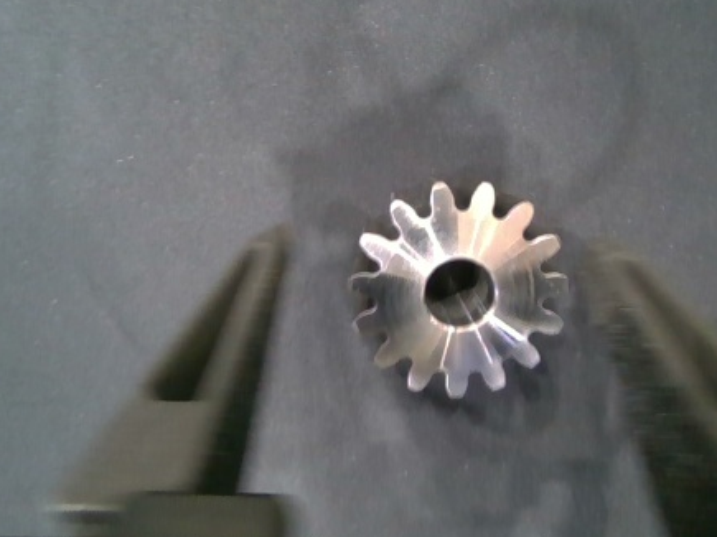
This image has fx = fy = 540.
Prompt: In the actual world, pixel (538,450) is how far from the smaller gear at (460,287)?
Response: 2.7 inches

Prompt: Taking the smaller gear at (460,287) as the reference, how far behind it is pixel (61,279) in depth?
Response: 1.0 inches

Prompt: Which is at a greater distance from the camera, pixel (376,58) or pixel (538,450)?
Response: Pixel (538,450)

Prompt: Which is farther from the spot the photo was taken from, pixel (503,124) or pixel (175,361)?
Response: Pixel (503,124)

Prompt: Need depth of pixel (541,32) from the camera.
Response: 5.3 inches

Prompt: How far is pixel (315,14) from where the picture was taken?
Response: 5.4 inches

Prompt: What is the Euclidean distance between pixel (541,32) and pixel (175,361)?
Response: 4.7 inches

